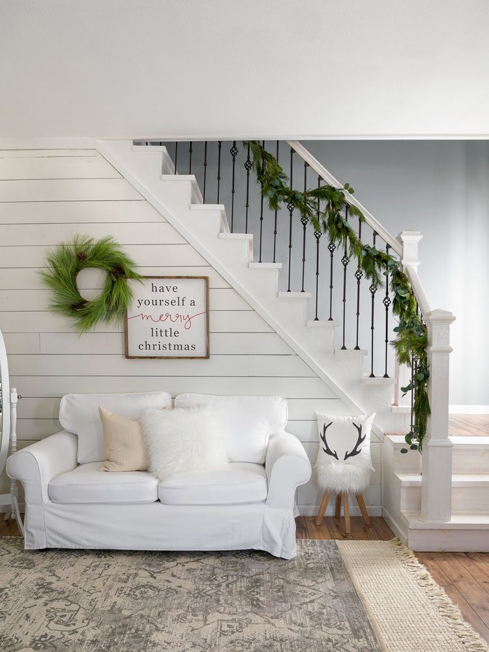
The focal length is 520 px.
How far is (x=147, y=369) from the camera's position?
3723mm

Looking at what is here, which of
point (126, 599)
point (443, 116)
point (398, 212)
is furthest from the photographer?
point (398, 212)

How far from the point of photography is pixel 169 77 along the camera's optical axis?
275cm

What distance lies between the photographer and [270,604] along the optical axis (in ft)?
7.86

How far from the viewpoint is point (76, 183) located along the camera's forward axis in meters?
3.71

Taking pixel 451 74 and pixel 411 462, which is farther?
pixel 411 462

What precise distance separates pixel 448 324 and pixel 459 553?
51.7 inches

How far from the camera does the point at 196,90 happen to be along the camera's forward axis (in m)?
2.90

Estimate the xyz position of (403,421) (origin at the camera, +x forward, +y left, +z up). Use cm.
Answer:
(367, -113, -68)

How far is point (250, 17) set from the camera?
2.19m

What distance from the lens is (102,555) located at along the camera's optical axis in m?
2.94

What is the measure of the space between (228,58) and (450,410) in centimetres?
389

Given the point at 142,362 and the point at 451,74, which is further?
the point at 142,362

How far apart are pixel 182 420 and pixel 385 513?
61.4 inches

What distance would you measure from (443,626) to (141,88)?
3038mm

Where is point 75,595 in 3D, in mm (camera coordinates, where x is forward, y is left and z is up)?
(2471, 801, -1282)

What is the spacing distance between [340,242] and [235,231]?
1384 millimetres

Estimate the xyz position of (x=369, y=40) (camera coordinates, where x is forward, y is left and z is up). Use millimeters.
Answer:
(2344, -563, 1286)

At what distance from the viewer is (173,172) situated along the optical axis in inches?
162

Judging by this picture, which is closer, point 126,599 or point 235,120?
point 126,599

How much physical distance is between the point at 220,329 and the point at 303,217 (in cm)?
101

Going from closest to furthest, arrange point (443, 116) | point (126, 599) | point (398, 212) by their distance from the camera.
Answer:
point (126, 599)
point (443, 116)
point (398, 212)

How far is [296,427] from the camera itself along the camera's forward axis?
12.1 ft
